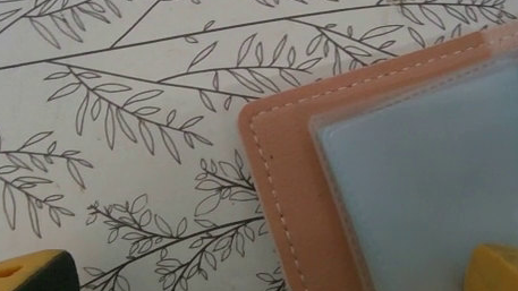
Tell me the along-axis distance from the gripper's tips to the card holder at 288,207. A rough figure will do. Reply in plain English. The gripper's remaining advance to be level with the card holder at 288,207 is 1 centimeter.
